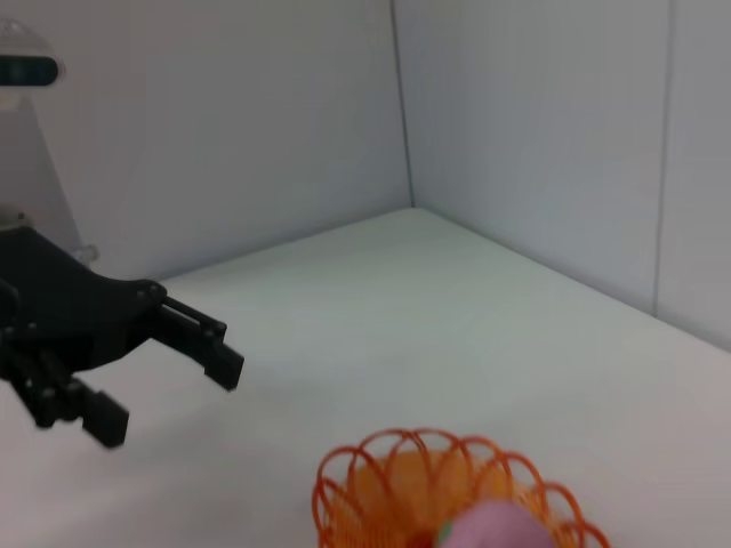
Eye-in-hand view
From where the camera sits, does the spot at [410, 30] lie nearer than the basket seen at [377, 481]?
No.
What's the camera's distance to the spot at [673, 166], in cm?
51 centimeters.
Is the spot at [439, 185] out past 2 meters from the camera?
No.
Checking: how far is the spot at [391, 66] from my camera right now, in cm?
83 centimeters.
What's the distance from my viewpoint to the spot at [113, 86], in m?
0.71 meters.
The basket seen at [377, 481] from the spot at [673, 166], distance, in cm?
32 centimeters.
